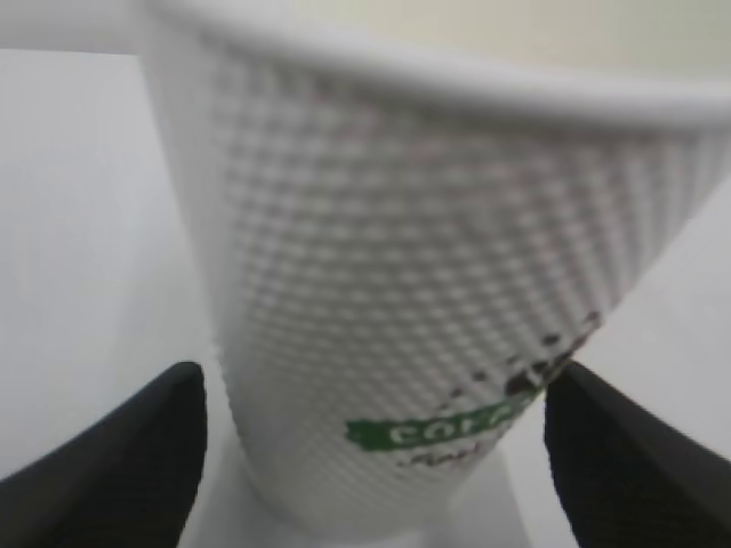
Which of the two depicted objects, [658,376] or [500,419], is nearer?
[500,419]

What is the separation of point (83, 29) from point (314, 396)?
307mm

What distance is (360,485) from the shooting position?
0.10 meters

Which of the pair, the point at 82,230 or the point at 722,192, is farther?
the point at 722,192

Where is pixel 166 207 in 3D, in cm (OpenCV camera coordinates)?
(-7.1, -1.7, 20.1)

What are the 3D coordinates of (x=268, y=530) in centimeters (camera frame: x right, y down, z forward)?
(-2.1, 6.1, 12.5)

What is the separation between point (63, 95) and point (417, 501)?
23.1 cm

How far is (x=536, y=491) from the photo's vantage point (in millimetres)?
139

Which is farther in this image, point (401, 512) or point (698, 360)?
point (698, 360)

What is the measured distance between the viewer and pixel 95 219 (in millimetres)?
191

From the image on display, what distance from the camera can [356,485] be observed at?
97 mm

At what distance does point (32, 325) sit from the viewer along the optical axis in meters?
0.16

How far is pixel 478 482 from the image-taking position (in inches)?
5.47

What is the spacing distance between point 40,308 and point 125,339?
27 mm

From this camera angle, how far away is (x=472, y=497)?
0.445 ft

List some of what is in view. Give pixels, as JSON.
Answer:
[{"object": "cup", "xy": [434, 228]}]

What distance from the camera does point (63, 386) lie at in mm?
144

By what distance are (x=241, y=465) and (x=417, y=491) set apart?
51 mm
